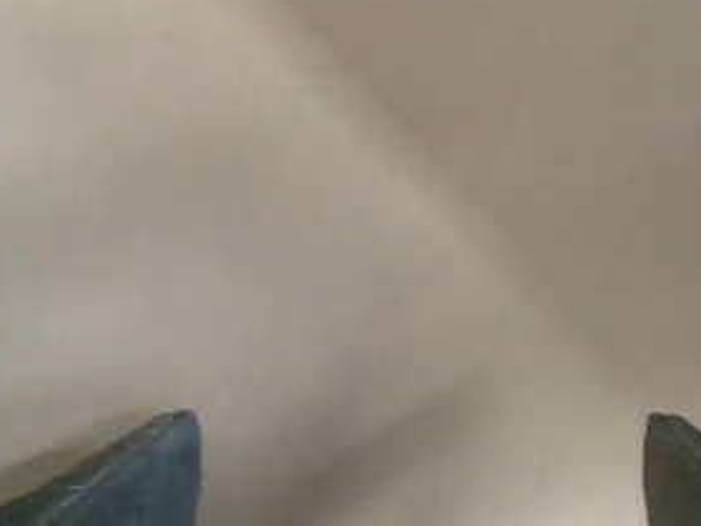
<question>Who's closer to the camera, point column 106, row 507 or point column 151, row 432?
A: point column 151, row 432 B: point column 106, row 507</question>
<answer>B: point column 106, row 507</answer>
<question>How far is point column 181, row 477 from where the picture was taken?
A: 23 cm B: 64 cm C: 39 cm D: 14 cm</question>
<answer>D: 14 cm</answer>
<question>Point column 121, row 497: less than 20 cm from camera?
A: Yes B: No</question>
<answer>A: Yes</answer>
<question>How far does point column 153, row 464 lie from the point of view of this shot?
A: 39 cm B: 27 cm C: 19 cm D: 13 cm</question>
<answer>D: 13 cm</answer>
<question>Please tell me the depth of point column 181, row 467 as seen from the camera.
A: 14 cm B: 4 cm C: 2 cm D: 7 cm</question>
<answer>A: 14 cm</answer>
<question>What is the depth value of point column 153, row 479?
A: 25 cm B: 13 cm C: 49 cm</question>
<answer>B: 13 cm</answer>
